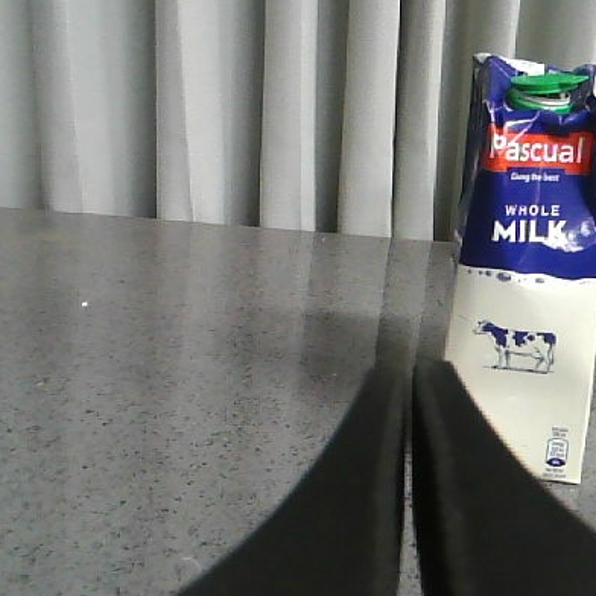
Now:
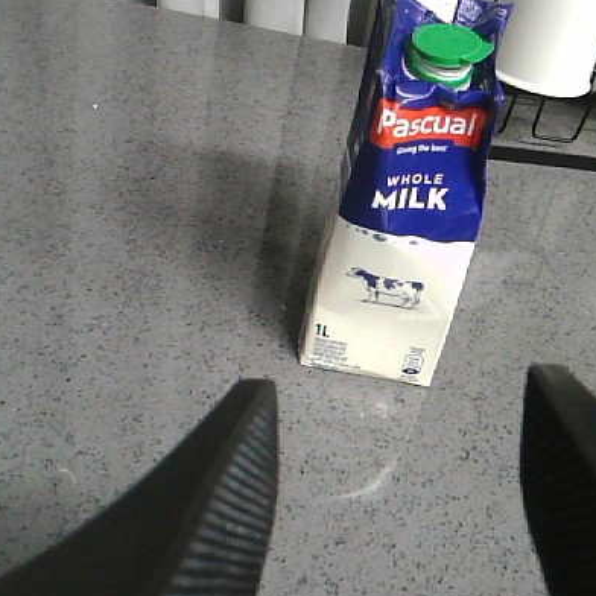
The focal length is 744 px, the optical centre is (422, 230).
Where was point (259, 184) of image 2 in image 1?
[366, 333]
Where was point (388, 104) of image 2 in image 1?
[497, 129]
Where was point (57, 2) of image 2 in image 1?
[171, 227]
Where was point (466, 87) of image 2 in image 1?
[569, 112]
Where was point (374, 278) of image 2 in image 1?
[503, 333]
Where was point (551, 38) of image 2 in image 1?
out of view
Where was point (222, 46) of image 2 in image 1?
[320, 247]
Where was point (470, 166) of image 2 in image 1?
[584, 194]
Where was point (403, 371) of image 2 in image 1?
[548, 463]
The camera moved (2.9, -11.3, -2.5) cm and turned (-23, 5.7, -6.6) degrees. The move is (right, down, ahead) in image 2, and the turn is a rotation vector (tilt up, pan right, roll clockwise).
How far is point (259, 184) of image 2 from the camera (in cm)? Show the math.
Same point in image 1: (366, 333)
Lens distortion: small
With the camera's turn undone = (366, 333) rotated by (23, -5.7, 6.6) degrees = (293, 17)
Shift in y = 17 - 184 = -167 px
Pixels from centre = 17 - 230 = -213 px
Depth = (focal length × move down - pixels from centre × move ahead) / shift = (744 × (-11.3) - (-213) × (-2.5)) / (-167) = (-8407.2 - 532.5) / (-167) = -8939.7 / (-167) = 53.5 cm
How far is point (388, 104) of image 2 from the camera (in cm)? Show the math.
Same point in image 1: (497, 129)
Lens distortion: small
With the camera's turn undone = (497, 129) rotated by (23, -5.7, 6.6) degrees = (459, -203)
Shift in y = -203 - 104 = -307 px
Pixels from centre = -203 - 230 = -433 px
Depth = (focal length × move down - pixels from centre × move ahead) / shift = (744 × (-11.3) - (-433) × (-2.5)) / (-307) = (-8407.2 - 1082.5) / (-307) = -9489.7 / (-307) = 30.9 cm
